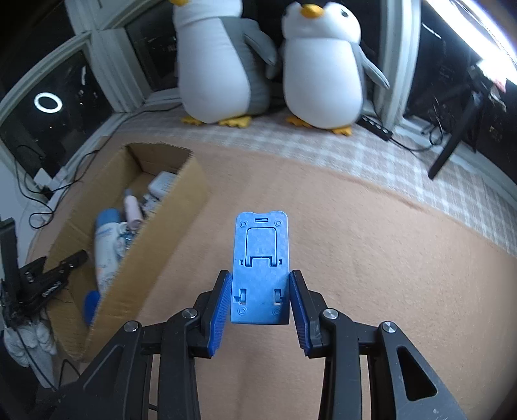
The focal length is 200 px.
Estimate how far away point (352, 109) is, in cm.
22.5
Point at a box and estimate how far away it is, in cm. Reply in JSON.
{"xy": [152, 226], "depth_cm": 15.9}
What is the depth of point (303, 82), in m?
0.212
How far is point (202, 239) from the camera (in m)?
0.211
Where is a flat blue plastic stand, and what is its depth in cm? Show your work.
Position in the image: (260, 258)
Edge pixels: (232, 266), (289, 268)
Span in the image = √((289 - 232)² + (268 - 266)²) = 57 px
Actual span ≈ 3.6 cm
Distance = focal length × actual span / span in the image = 200 × 3.6 / 57 = 12.6 cm
